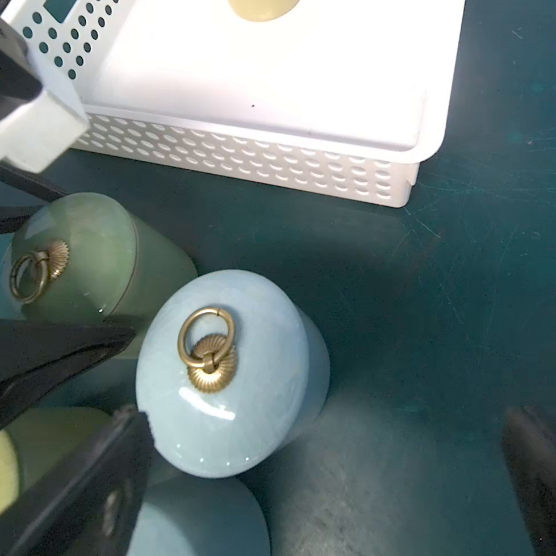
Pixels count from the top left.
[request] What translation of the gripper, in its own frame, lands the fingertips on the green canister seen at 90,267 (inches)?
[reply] 4.8in left / 0.9in down / 4.2in forward.
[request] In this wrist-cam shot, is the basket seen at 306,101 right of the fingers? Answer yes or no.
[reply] No
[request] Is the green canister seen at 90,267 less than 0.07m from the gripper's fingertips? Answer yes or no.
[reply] No
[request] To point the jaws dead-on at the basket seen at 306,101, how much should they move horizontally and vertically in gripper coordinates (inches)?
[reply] 0.6in left / 1.1in up.
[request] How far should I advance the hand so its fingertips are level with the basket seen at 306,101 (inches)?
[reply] Approximately 10.8in.
